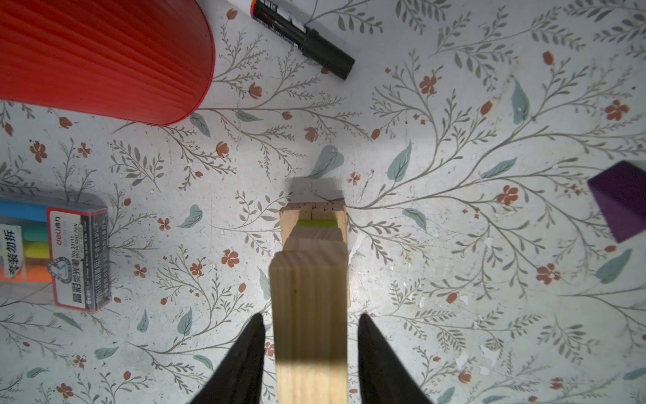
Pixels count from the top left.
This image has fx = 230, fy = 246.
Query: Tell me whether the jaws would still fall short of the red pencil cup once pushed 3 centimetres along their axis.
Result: Yes.
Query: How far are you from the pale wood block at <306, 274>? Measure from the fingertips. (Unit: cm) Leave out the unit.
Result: 2.7
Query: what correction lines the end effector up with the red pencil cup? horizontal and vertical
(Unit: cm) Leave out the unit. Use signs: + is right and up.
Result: -9.6, +9.5
